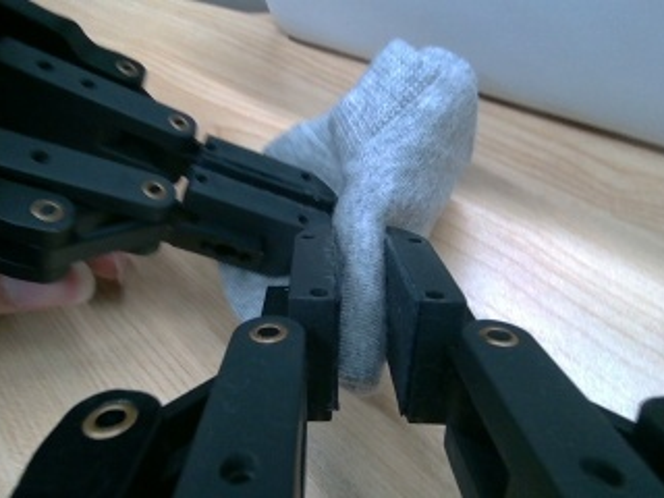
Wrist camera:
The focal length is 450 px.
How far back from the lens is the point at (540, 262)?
Approximately 134 millimeters.
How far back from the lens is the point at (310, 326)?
Approximately 73 millimeters.
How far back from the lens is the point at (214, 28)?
Approximately 254 millimeters.
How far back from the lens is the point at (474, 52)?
Approximately 164 millimeters.
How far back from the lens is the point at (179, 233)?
Approximately 111 millimeters.
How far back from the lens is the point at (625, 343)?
Approximately 116 millimeters.
